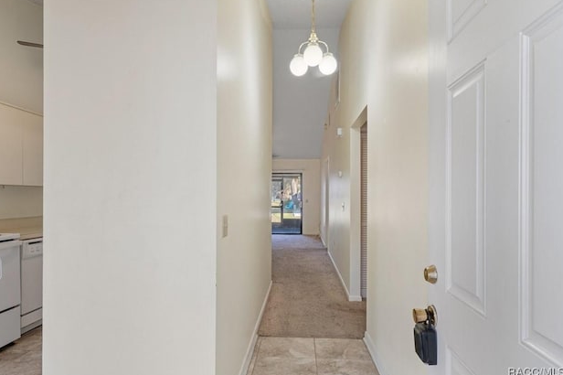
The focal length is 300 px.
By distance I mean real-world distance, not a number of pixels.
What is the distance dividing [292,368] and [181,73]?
2.10 meters

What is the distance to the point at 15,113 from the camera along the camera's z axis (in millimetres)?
3066

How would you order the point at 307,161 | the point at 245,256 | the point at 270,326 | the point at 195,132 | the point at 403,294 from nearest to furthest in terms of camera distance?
the point at 195,132
the point at 403,294
the point at 245,256
the point at 270,326
the point at 307,161

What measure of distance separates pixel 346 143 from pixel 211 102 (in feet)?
9.00

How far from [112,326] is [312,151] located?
7.76m

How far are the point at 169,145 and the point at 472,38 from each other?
1201 mm

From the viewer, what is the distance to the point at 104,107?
143cm

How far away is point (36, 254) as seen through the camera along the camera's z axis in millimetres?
2864

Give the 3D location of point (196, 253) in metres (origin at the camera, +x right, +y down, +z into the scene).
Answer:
(-0.39, 0.31, 1.39)

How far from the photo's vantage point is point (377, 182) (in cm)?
228

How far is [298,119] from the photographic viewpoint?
283 inches

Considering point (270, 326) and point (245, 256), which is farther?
point (270, 326)

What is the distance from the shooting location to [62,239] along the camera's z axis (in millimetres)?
1445

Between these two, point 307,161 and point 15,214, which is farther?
point 307,161

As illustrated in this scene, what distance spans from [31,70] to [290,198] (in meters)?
7.29

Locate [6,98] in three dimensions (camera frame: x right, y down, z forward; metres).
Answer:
(-2.86, -0.93, 3.14)

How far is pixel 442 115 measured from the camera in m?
0.88

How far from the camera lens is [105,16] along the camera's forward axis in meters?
1.43

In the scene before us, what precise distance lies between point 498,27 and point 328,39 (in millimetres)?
4488

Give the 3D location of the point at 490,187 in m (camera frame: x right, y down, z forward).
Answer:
(0.47, 0.00, 0.67)

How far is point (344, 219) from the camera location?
162 inches

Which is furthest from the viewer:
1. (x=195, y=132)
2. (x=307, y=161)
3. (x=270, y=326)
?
(x=307, y=161)

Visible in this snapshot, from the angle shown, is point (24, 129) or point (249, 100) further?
point (24, 129)
